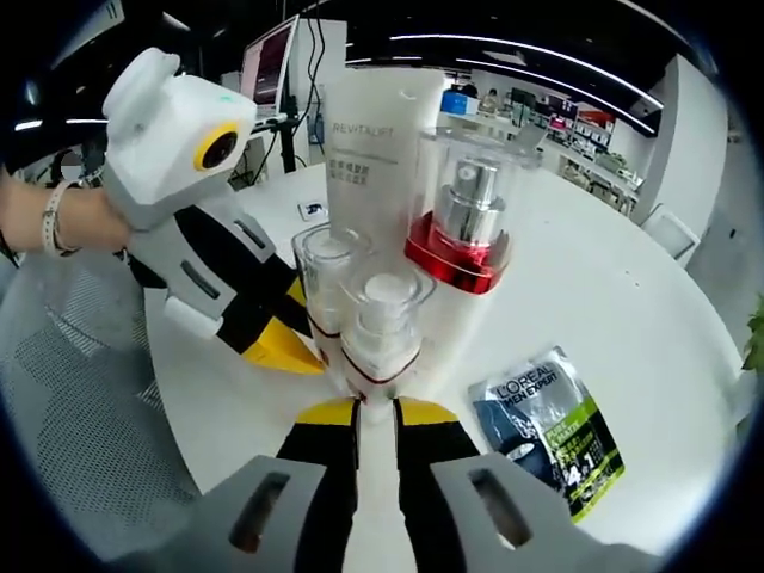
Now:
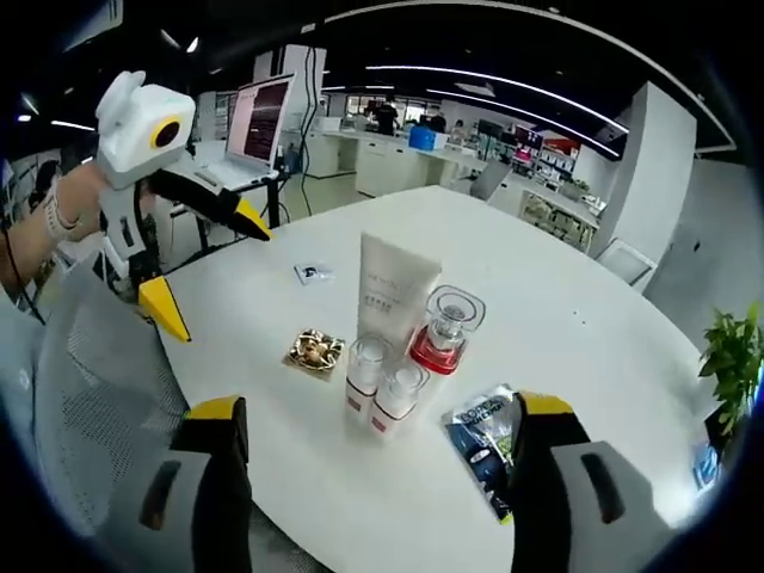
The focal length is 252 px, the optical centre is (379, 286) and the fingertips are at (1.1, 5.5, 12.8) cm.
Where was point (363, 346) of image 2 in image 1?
[316, 238]
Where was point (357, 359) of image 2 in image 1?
[306, 260]
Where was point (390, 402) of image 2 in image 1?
[366, 350]
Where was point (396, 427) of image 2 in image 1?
[382, 395]
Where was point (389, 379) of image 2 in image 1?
[357, 296]
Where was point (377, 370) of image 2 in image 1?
[338, 281]
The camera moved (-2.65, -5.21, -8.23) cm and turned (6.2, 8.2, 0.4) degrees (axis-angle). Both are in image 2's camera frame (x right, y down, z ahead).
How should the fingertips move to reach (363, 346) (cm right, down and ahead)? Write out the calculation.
Match in image 1: (316, 238)
Lens distortion: small
With the camera's turn undone = (316, 238) rotated by (-6.2, -8.2, -0.4) degrees = (277, 265)
Shift in x = 277 - 363 = -86 px
Pixels from centre = 277 - 379 = -102 px
Depth = (focal length × move right - pixels from centre × move ahead) / shift = (252 × (-2.65) - (-102) × (-8.23)) / (-86) = (-667.8 - 839.46) / (-86) = -1507.26 / (-86) = 17.5 cm
Right of the camera = (x - centre x) × depth / focal length = (363 - 379) × 17.5 / 252 = -1.1 cm
Down from the camera = (y - centre y) × depth / focal length = (346 - 286) × 17.5 / 252 = 4.2 cm
From the fingertips = (right, down, depth) - fingertips = (-1.1, 4.2, 17.5) - (1.1, 5.5, 12.8) = (-2.2, -1.3, 4.7) cm
Between the fingers? no
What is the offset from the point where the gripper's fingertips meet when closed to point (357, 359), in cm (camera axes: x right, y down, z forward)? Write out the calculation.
Match in image 1: (306, 260)
Lens distortion: small
With the camera's turn undone = (306, 260) rotated by (-6.2, -8.2, -0.4) degrees = (265, 287)
Shift in x = 265 - 357 = -92 px
Pixels from centre = 265 - 379 = -114 px
Depth = (focal length × move right - pixels from centre × move ahead) / shift = (252 × (-2.65) - (-114) × (-8.23)) / (-92) = (-667.8 - 938.22) / (-92) = -1606.02 / (-92) = 17.5 cm
Right of the camera ≈ -1.6 cm
Down from the camera ≈ 5.3 cm
From the fingertips = (right, down, depth) - fingertips = (-1.6, 5.3, 17.5) - (1.1, 5.5, 12.8) = (-2.7, -0.2, 4.7) cm
Between the fingers? no
